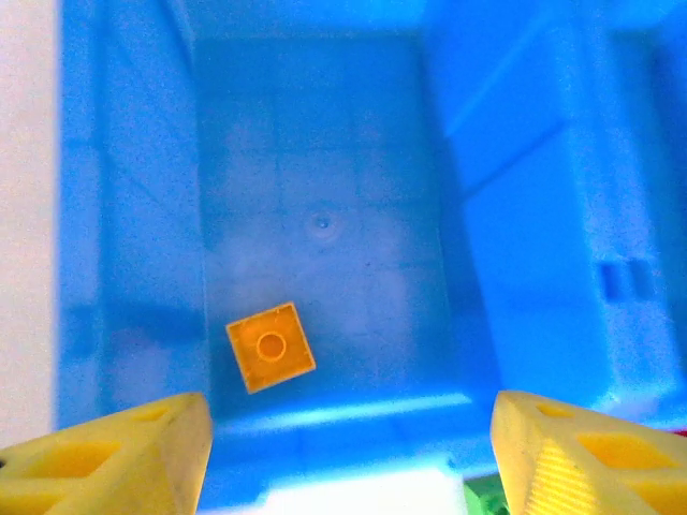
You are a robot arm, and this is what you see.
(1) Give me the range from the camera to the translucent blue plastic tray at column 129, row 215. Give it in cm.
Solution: 13.2 cm
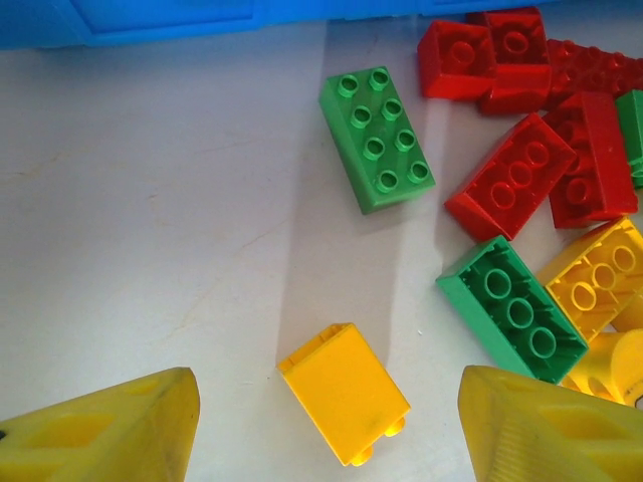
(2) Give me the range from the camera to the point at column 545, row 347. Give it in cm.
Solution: 17.3 cm
